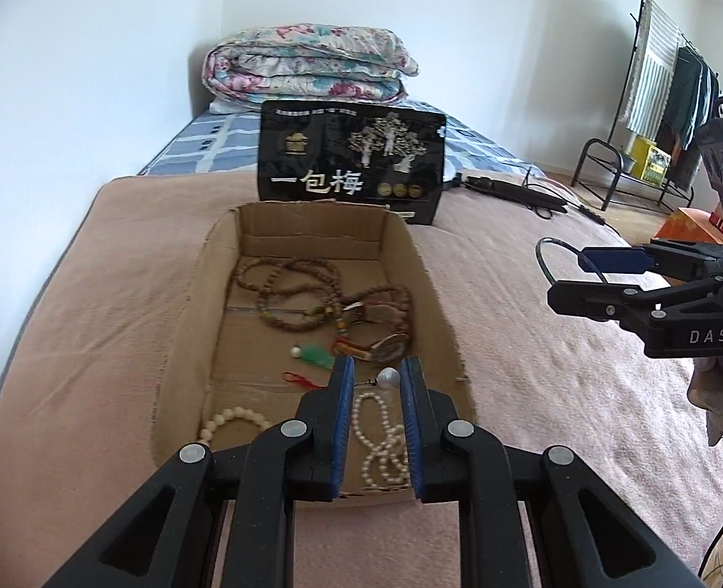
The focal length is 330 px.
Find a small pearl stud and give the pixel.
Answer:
(388, 377)

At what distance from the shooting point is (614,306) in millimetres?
127

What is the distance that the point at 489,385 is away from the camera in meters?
0.254

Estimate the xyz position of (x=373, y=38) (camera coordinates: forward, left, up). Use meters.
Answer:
(0.870, -0.032, 0.850)

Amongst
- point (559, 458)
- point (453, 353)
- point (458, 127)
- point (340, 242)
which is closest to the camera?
point (559, 458)

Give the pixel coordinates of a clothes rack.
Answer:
(658, 103)

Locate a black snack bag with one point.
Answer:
(352, 168)

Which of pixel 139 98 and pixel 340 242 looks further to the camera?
pixel 139 98

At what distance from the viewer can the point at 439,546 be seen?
0.158 meters

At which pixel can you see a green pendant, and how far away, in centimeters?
[317, 354], 25.6 centimeters

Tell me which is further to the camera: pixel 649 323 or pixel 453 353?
pixel 453 353

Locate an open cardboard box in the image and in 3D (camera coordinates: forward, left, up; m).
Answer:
(430, 291), at (0.244, -0.051, 0.002)

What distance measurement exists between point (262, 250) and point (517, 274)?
0.299 meters

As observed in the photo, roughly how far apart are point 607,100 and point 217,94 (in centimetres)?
244.5

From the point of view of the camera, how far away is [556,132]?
174.7 centimetres

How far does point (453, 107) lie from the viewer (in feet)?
5.132

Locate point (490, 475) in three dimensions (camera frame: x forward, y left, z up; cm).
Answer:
(5.9, -2.7, -3.9)

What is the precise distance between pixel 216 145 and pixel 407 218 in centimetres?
54.2

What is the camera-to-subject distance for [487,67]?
1412 millimetres

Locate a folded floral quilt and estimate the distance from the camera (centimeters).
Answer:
(309, 65), 90.8 centimeters

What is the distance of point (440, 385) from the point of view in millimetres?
209

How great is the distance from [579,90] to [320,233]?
2285mm

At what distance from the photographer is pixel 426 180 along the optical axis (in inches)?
15.92
